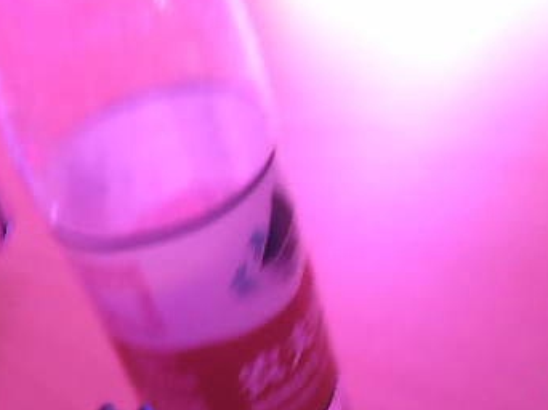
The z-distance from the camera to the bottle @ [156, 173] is 0.149m.
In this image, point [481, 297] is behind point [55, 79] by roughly 0.157m.
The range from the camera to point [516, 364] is 0.270m.
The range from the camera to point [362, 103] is 0.406m.
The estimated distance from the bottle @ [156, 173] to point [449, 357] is 0.167m.
